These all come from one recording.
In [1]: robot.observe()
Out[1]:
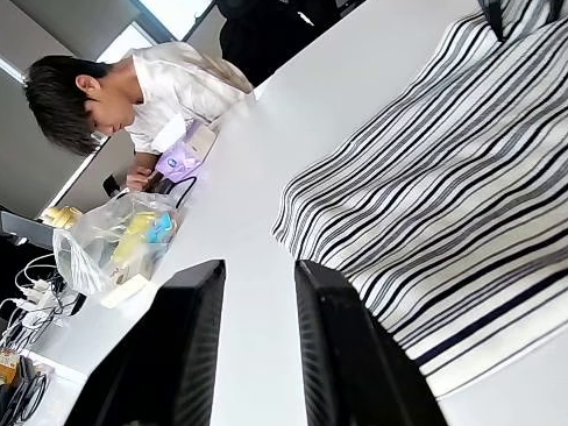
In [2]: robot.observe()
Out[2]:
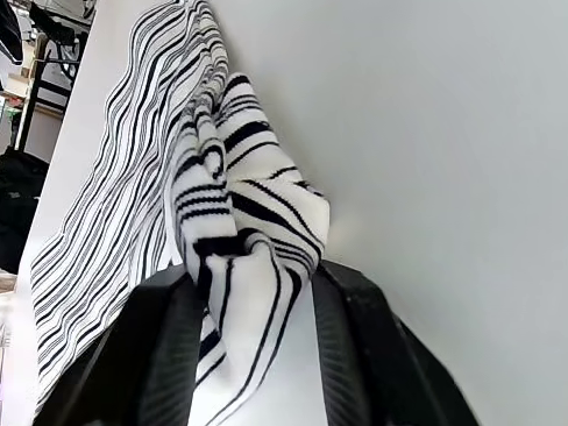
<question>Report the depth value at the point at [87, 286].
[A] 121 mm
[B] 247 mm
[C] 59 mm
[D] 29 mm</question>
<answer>[B] 247 mm</answer>
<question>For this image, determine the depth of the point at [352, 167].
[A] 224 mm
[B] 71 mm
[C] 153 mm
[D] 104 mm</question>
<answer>[D] 104 mm</answer>
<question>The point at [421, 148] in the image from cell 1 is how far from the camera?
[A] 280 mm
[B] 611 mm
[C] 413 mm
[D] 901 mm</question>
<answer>[A] 280 mm</answer>
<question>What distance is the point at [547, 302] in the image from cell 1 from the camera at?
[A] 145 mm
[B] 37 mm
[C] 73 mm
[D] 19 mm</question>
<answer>[A] 145 mm</answer>
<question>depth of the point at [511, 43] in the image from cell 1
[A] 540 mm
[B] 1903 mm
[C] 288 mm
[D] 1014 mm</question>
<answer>[C] 288 mm</answer>
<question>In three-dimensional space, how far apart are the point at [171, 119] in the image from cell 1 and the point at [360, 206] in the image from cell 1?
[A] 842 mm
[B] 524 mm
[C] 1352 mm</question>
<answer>[A] 842 mm</answer>
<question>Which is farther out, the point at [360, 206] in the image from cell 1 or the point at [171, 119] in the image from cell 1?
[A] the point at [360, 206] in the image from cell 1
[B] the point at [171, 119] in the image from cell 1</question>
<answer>[B] the point at [171, 119] in the image from cell 1</answer>
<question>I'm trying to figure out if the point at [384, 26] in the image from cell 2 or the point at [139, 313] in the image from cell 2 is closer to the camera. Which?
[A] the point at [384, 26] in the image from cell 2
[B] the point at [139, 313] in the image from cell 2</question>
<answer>[B] the point at [139, 313] in the image from cell 2</answer>
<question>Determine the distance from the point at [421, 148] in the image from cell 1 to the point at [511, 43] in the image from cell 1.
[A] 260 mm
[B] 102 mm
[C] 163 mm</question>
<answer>[B] 102 mm</answer>
